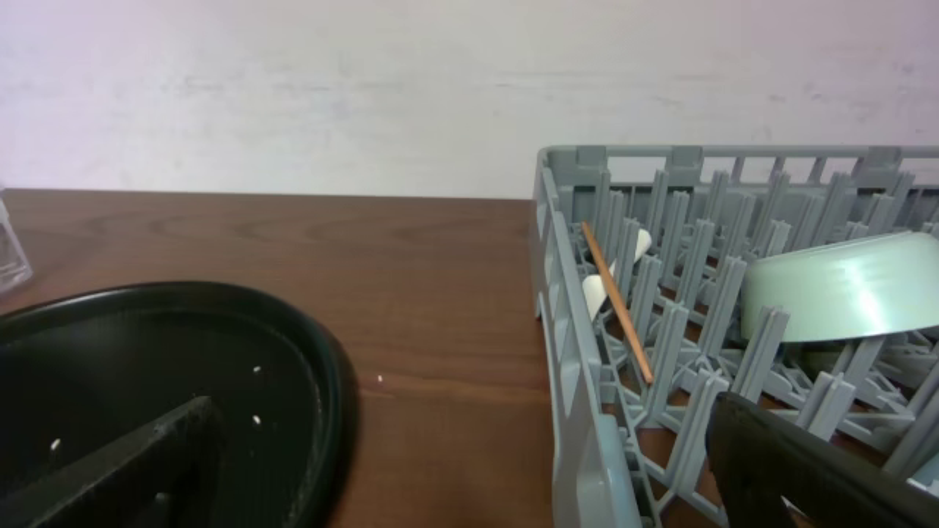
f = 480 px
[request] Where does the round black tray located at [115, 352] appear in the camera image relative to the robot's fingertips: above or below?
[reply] above
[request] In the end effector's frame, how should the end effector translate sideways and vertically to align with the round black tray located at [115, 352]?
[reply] 274mm left, then 146mm down
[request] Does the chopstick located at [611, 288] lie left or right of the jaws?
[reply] right
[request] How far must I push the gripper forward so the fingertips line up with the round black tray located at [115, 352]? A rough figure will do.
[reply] 231mm
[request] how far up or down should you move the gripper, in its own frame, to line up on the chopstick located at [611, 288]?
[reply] 97mm down
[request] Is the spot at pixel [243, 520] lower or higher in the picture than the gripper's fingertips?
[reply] lower
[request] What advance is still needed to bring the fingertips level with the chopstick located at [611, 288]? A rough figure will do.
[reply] 249mm
